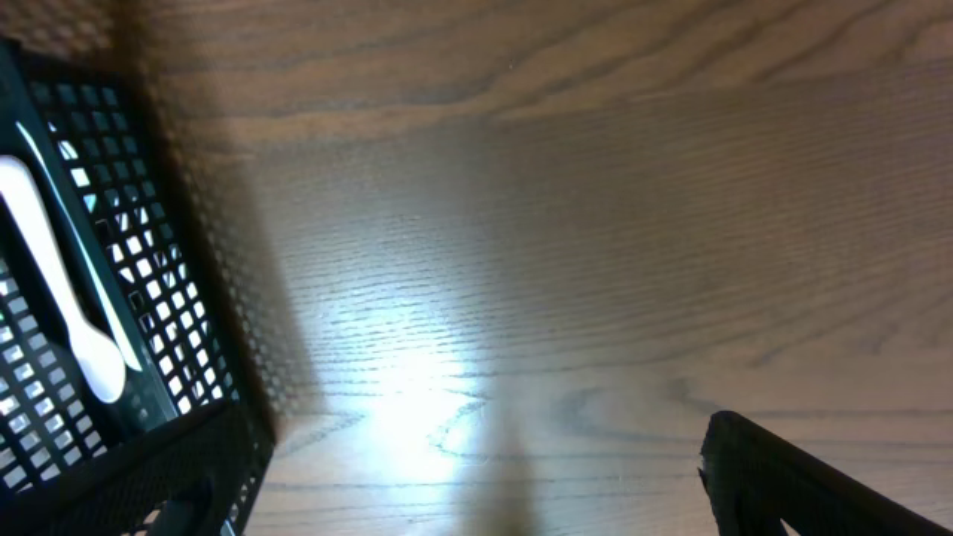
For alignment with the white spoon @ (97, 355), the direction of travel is left.
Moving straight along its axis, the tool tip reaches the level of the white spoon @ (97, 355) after 18 cm.
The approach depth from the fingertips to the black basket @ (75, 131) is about 15 cm.
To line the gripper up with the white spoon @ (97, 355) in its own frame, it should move 24 cm to the left and 11 cm down.
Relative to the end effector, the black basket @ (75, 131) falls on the left.
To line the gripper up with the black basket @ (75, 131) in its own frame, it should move 18 cm to the left and 4 cm up.
